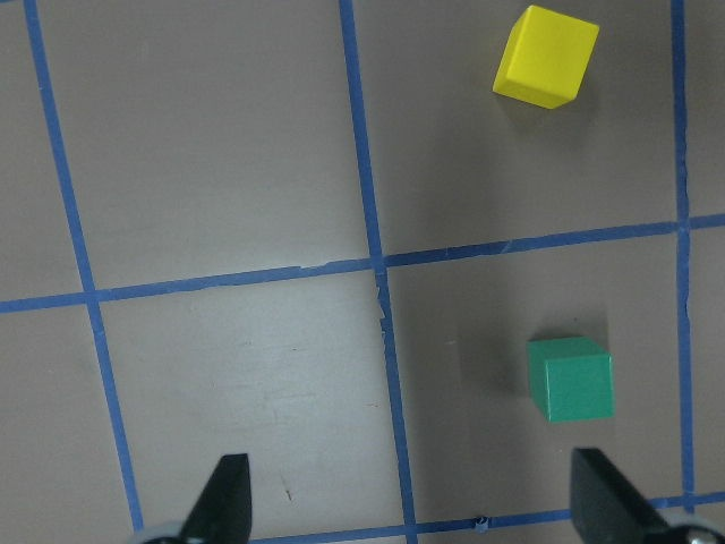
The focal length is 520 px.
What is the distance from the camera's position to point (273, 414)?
447mm

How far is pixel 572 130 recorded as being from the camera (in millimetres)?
403

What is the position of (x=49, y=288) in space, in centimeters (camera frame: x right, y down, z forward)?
(-26.4, 1.4, 43.3)

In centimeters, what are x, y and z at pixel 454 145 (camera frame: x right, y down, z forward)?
(6.8, -9.7, 40.6)

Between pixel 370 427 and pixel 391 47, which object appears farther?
pixel 370 427

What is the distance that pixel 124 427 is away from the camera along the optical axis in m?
0.452

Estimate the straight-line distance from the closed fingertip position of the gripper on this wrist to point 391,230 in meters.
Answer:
0.274

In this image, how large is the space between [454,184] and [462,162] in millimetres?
18

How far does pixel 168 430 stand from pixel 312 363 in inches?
5.49

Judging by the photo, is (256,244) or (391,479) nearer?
(256,244)

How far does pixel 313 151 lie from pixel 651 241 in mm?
277

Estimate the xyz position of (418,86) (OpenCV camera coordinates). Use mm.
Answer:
(39, -141, 400)

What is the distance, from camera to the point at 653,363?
0.431 m

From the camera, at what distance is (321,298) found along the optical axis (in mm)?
429

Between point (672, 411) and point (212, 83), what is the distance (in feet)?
1.504

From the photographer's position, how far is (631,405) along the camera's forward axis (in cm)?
43.7

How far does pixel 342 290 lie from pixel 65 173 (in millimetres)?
240

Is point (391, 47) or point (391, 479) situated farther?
point (391, 479)

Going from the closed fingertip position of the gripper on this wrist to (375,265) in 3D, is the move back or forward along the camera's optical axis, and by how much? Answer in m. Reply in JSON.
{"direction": "forward", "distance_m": 0.263}

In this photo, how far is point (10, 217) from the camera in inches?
16.70

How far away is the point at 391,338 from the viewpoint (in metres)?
0.433

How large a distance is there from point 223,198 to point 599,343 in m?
0.327

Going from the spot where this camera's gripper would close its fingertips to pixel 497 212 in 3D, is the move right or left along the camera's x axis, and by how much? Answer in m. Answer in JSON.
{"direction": "right", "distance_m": 0.091}

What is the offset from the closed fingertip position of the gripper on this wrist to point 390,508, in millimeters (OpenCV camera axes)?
(8, 149, 298)

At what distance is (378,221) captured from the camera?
0.418 m
